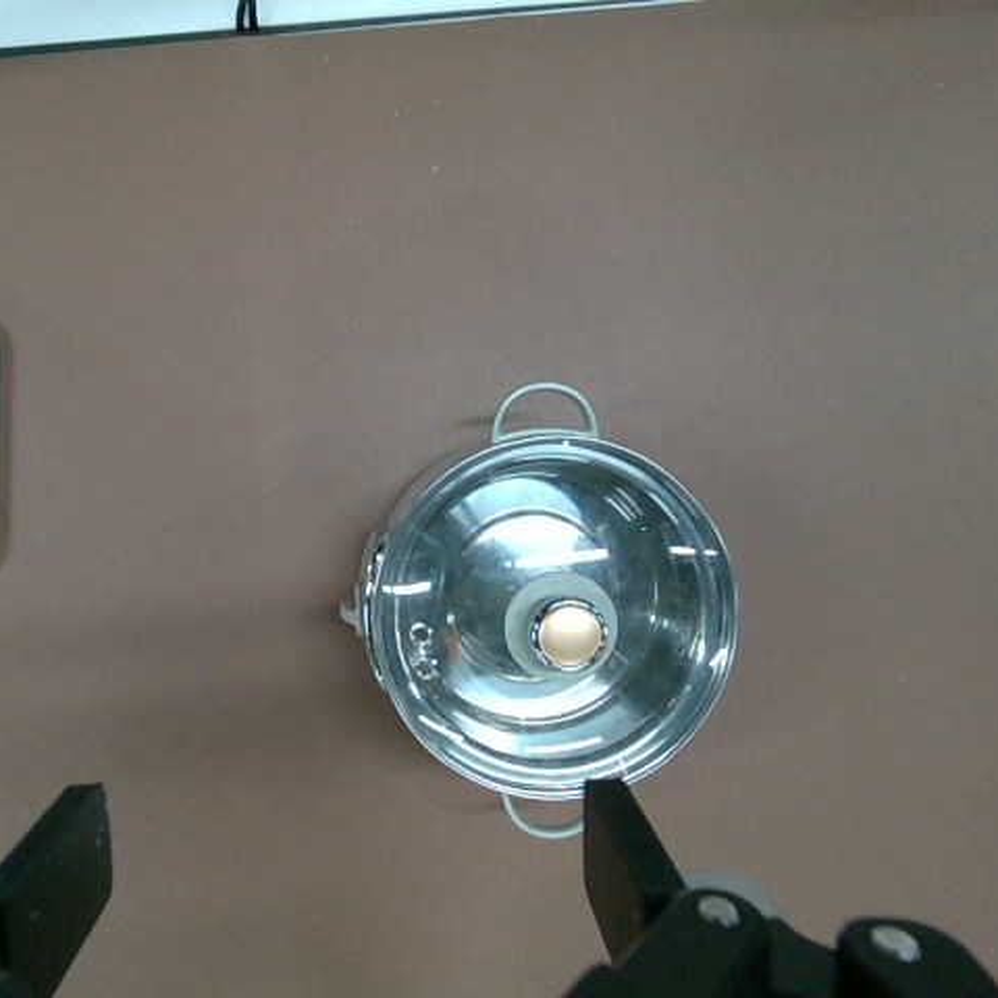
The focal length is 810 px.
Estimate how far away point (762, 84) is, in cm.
65.3
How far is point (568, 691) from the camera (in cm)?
61.1
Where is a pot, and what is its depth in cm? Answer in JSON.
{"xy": [545, 603], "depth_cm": 49.2}
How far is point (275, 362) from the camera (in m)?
0.660
